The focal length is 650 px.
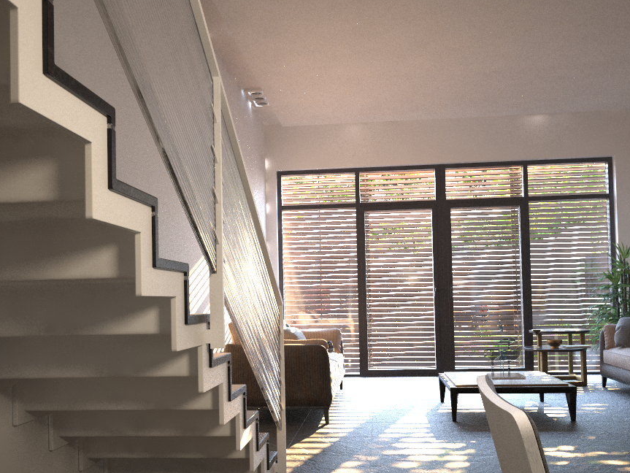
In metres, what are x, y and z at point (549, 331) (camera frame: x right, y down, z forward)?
(2.89, 1.17, 7.93)

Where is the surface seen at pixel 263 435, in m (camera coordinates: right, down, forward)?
(-0.28, 1.07, 3.42)

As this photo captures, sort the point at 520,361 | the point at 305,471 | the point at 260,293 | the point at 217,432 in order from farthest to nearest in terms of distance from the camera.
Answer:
the point at 520,361 > the point at 305,471 > the point at 260,293 > the point at 217,432

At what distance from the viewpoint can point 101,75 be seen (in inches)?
146

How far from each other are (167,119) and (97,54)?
6.98 ft

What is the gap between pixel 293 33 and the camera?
5845 mm

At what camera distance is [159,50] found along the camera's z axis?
1786mm

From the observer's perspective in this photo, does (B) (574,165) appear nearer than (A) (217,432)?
No

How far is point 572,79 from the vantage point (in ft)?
23.8

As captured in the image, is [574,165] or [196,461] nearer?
[196,461]

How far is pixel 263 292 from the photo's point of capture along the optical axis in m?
3.23

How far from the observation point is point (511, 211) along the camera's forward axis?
352 inches

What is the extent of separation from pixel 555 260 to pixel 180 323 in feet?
25.3

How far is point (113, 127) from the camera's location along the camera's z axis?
5.11 ft

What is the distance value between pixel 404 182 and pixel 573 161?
2.28 metres

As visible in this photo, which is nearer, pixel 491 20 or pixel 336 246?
pixel 491 20

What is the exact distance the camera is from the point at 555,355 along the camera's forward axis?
8687 millimetres

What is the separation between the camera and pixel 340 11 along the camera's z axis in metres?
5.42

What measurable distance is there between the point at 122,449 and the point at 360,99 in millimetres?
5489

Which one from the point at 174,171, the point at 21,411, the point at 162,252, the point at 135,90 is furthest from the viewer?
the point at 162,252

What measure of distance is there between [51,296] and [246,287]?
3.00 ft

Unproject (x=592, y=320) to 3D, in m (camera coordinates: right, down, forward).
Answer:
(3.74, 1.14, 8.68)

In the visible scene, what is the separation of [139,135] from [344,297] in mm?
5234
